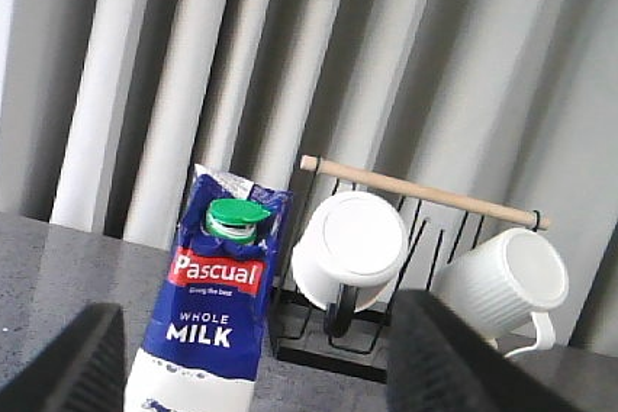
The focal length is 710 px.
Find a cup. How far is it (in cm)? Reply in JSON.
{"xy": [348, 253], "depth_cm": 60.2}
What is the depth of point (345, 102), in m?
0.820
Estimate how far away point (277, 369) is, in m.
0.638
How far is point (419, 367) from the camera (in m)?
0.103
